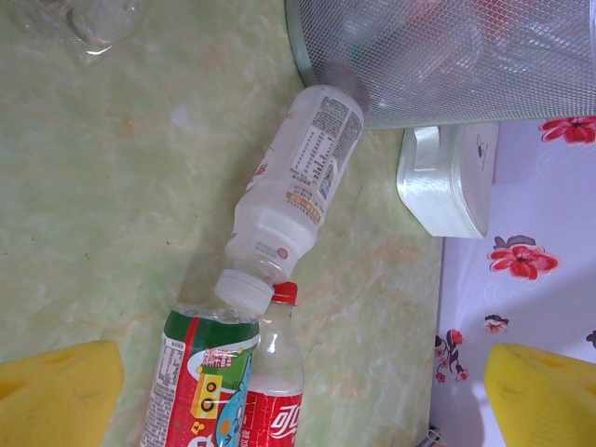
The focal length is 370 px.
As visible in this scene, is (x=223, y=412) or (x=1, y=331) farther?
(x=223, y=412)

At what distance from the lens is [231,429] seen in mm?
221

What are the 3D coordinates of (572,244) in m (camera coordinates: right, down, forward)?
(0.510, 0.039, 0.674)

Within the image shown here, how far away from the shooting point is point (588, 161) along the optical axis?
0.678 m

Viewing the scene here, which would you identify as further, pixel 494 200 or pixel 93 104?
pixel 494 200

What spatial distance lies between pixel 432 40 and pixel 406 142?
0.948 feet

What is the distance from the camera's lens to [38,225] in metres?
0.192

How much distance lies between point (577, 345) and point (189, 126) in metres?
0.754

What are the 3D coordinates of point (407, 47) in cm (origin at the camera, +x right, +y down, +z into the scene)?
(8.7, -14.0, 28.8)

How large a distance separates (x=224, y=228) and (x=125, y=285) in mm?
89

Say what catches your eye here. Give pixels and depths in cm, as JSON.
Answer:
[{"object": "white box", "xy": [447, 177], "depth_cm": 50.3}, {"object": "cola bottle", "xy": [275, 391], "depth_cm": 26.3}, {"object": "white bottle", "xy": [298, 177], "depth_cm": 27.6}, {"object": "labelled bottle", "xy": [200, 382], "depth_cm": 21.2}]

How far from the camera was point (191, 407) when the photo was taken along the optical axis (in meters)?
0.210

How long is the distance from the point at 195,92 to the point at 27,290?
16.6cm

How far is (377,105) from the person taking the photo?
35.0 centimetres

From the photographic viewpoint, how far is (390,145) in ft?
1.765

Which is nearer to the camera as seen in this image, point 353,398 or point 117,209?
point 117,209

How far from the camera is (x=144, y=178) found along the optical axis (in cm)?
23.9

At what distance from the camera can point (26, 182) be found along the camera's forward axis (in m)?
0.187
